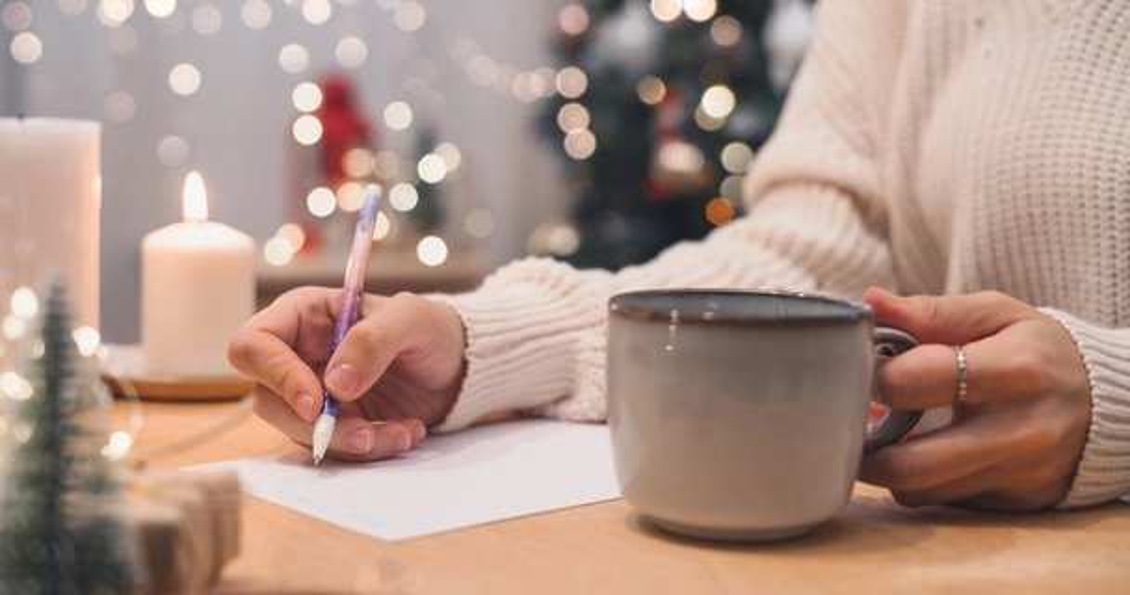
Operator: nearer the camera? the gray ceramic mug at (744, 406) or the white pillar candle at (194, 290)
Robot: The gray ceramic mug.
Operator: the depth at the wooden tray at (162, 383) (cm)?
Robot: 103.1 cm.
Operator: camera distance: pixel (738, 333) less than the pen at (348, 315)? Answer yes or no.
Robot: Yes.
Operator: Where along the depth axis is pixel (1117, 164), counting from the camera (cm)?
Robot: 100.0 cm.
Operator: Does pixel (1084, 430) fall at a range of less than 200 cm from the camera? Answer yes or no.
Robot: Yes.
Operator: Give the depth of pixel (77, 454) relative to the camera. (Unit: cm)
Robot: 60.7 cm.
